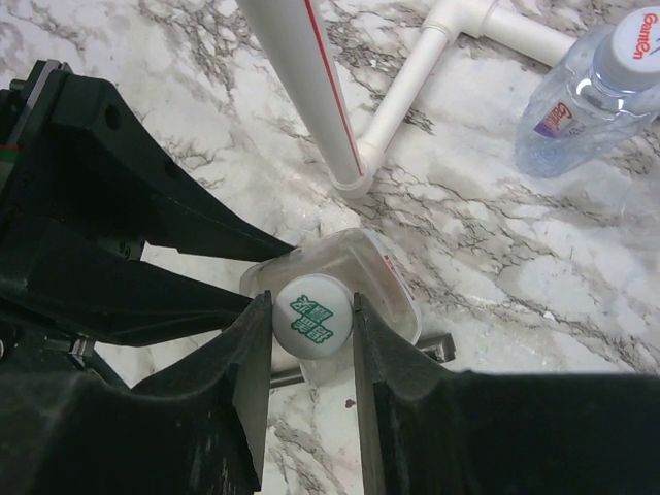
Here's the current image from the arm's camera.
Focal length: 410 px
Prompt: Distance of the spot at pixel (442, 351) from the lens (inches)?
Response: Roughly 13.4 in from the viewpoint.

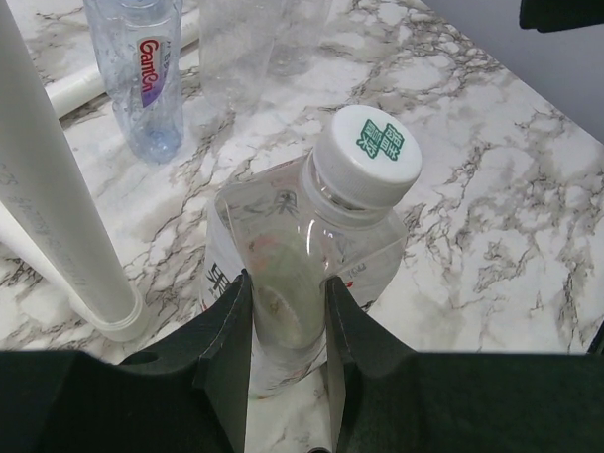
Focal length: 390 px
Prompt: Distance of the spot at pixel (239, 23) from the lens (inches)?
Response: Roughly 13.0 in from the viewpoint.

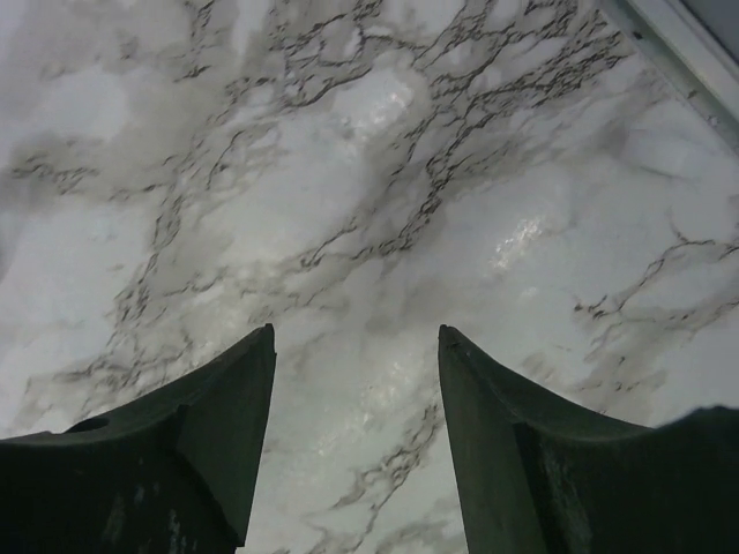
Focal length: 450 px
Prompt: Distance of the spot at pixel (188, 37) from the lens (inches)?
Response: Roughly 7.4 in from the viewpoint.

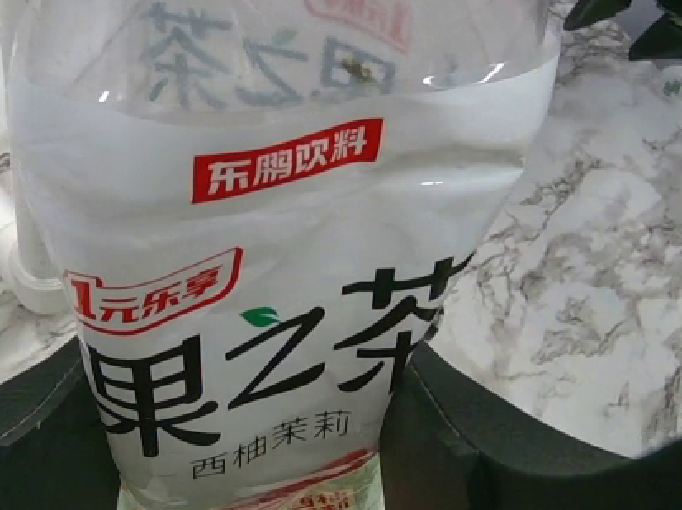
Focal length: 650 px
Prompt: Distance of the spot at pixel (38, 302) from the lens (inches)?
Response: Roughly 12.1 in from the viewpoint.

